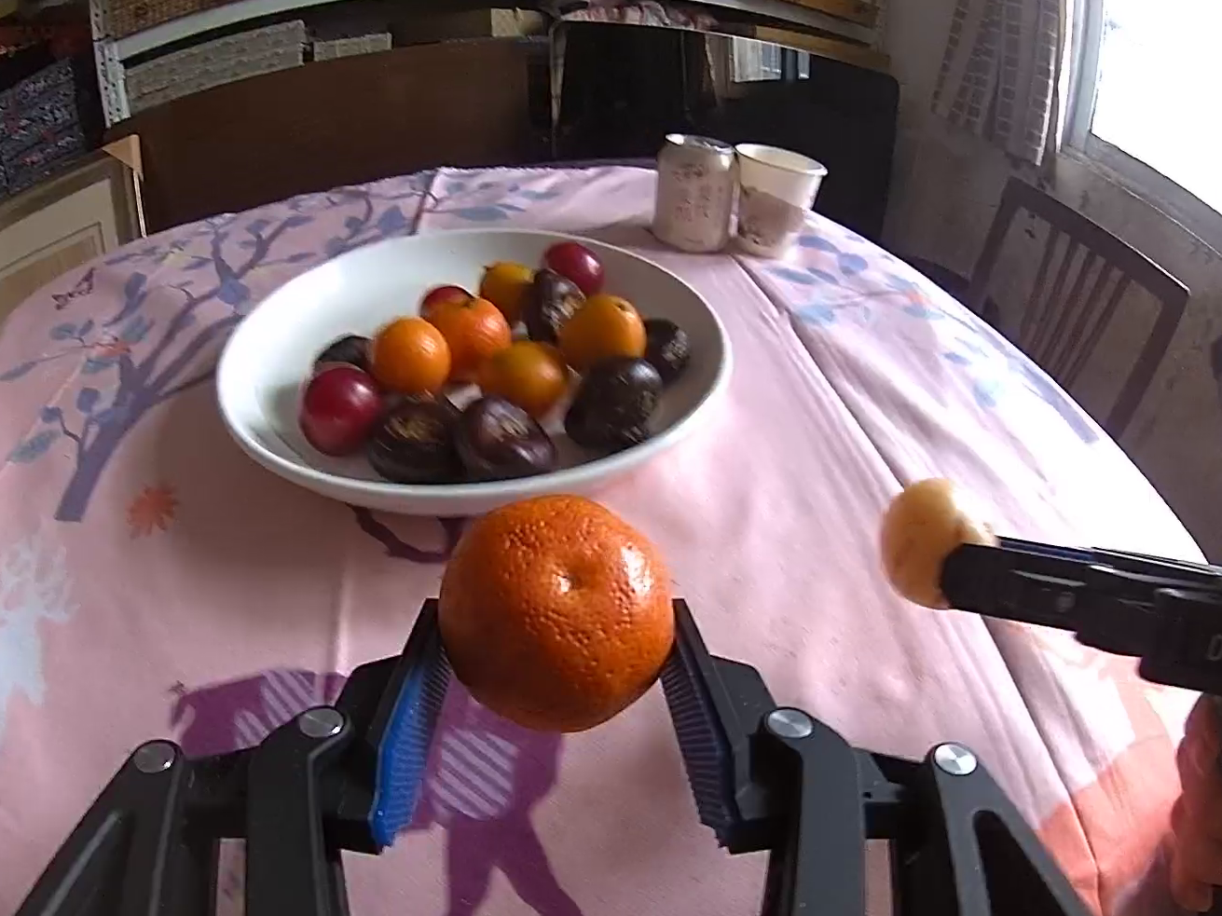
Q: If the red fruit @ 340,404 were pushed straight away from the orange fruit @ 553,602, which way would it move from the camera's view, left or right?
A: Left
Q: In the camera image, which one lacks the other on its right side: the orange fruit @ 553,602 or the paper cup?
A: The paper cup
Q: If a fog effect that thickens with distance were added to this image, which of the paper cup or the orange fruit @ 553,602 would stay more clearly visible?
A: The orange fruit
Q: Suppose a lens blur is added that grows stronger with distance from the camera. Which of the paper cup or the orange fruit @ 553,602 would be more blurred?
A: The paper cup
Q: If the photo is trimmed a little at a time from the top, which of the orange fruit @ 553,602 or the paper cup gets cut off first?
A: The paper cup
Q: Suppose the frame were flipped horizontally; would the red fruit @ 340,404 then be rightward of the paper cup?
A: Yes
